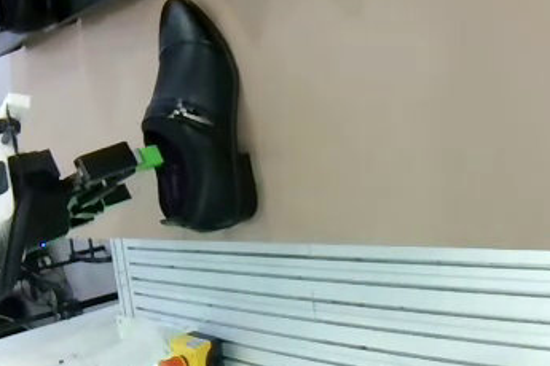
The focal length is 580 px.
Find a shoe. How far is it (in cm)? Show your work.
Location: (206, 177)
Opposite edges: (144, 121), (235, 107)
Span in pixels = √((235 - 144)² + (121 - 107)²) = 92 px
Physical span ≈ 9.9 cm
Distance = focal length · physical span / span in pixels = 580 · 9.9 / 92 = 62.4 cm
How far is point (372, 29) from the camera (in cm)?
49.7
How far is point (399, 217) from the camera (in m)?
0.521
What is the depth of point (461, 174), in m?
0.472
